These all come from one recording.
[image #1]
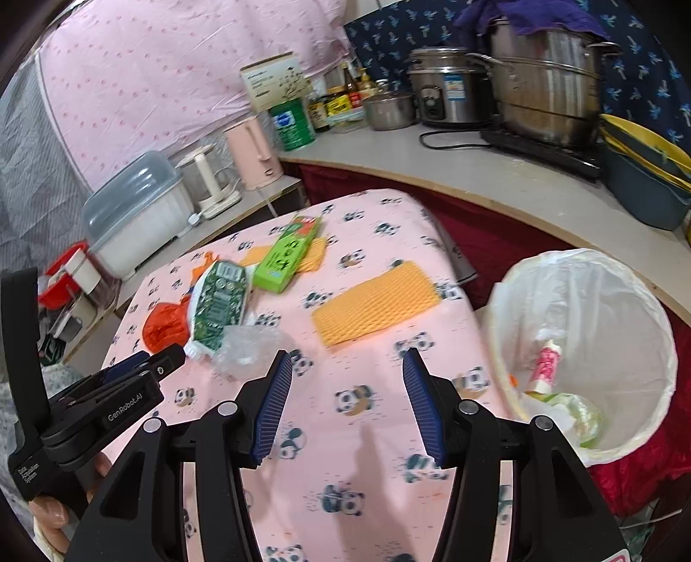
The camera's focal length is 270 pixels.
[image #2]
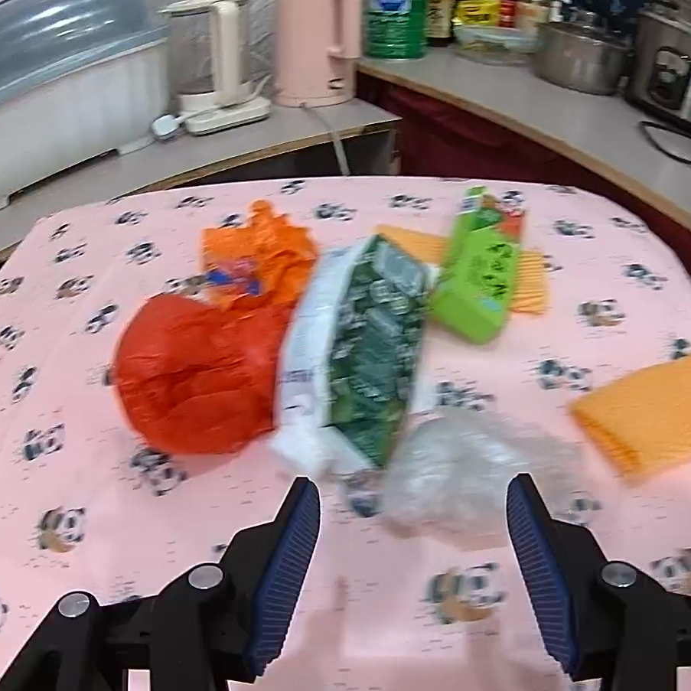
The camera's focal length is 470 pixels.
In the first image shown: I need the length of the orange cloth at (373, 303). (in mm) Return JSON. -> {"value_mm": 134}
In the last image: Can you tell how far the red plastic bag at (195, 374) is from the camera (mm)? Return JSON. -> {"value_mm": 213}
